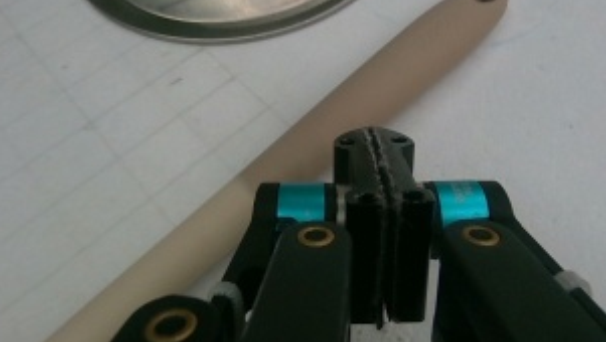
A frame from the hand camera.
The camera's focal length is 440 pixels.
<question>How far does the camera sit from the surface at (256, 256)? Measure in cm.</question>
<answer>~7.0 cm</answer>
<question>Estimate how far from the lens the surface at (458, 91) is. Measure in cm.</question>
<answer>~14.7 cm</answer>
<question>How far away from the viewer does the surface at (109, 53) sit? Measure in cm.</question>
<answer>~16.6 cm</answer>
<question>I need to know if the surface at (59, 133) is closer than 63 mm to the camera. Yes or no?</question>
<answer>no</answer>
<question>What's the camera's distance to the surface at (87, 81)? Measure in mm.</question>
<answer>~161 mm</answer>
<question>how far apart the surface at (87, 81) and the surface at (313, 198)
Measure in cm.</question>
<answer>~12.2 cm</answer>
